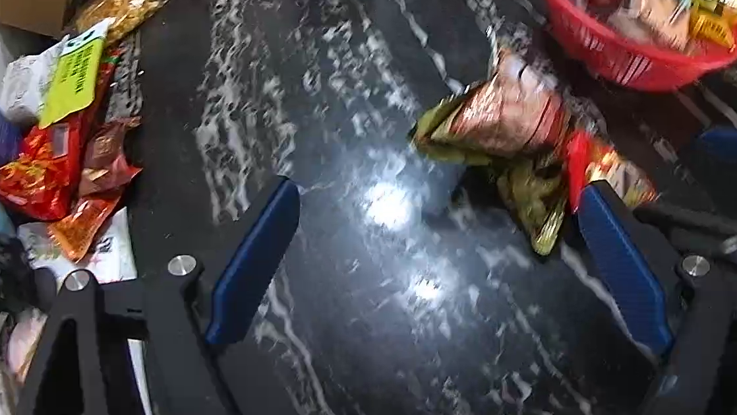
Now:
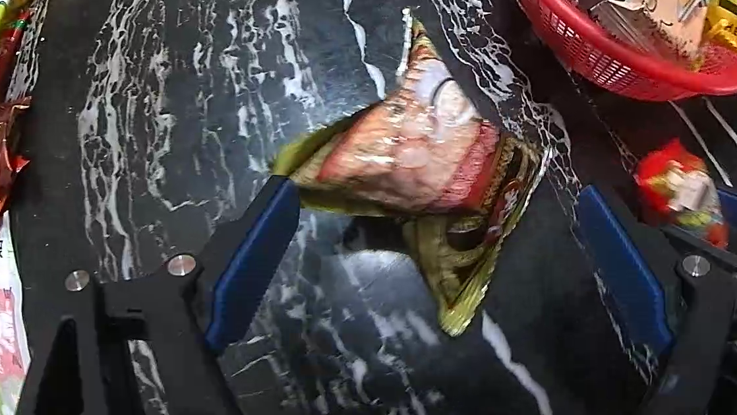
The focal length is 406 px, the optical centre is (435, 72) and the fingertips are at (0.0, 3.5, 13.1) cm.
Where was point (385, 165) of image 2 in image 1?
[495, 118]
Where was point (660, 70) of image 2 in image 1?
[659, 56]
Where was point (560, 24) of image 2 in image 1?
[586, 38]
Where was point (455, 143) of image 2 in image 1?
[537, 102]
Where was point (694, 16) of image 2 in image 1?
[680, 19]
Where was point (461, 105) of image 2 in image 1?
[535, 82]
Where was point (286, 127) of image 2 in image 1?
[395, 125]
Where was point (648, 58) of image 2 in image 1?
[649, 50]
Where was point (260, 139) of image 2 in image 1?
[374, 135]
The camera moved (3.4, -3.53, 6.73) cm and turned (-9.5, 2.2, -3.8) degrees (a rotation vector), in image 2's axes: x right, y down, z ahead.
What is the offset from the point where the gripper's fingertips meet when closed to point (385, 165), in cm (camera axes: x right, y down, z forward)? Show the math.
Same point in image 1: (495, 118)
Lens distortion: small
Corrected for the turn = (495, 118) rotated by (9.5, -2.2, 3.8) degrees = (478, 54)
Shift in y = 54 − 165 = -111 px
Pixels from centre = 54 − 72 = -18 px
Depth = (focal length × move down − pixels from centre × move ahead) ÷ shift = (406 × (-3.53) − (-18) × 6.73) ÷ (-111) = (-1433.18 − (-121.14)) ÷ (-111) = -1312.04 ÷ (-111) = 11.8 cm
Right of the camera = (x − centre x) × depth ÷ focal length = (385 − 435) × 11.8 ÷ 406 = -1.5 cm
Down from the camera = (y − centre y) × depth ÷ focal length = (165 − 72) × 11.8 ÷ 406 = 2.7 cm
From the fingertips = (right, down, depth) − fingertips = (-1.5, 2.7, 11.8) − (0.0, 3.5, 13.1) = (-1.5, -0.8, -1.3) cm
Would the fingertips close on that exact spot? maybe
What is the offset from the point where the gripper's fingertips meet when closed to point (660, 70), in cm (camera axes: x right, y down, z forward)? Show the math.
Same point in image 1: (659, 56)
Lens distortion: large, but it has little effect on this depth
Corrected for the turn = (659, 56) rotated by (9.5, -2.2, 3.8) degrees = (645, 3)
Shift in y = 3 − 70 = -67 px
Pixels from centre = 3 − 72 = -69 px
Depth = (focal length × move down − pixels from centre × move ahead) ÷ shift = (406 × (-3.53) − (-69) × 6.73) ÷ (-67) = (-1433.18 − (-464.37)) ÷ (-67) = -968.81 ÷ (-67) = 14.5 cm
Right of the camera ≈ 9.1 cm
Down from the camera ≈ -0.1 cm
From the fingertips = (right, down, depth) − fingertips = (9.1, -0.1, 14.5) − (0.0, 3.5, 13.1) = (9.1, -3.6, 1.4) cm
Would the fingertips close on that exact spot? no
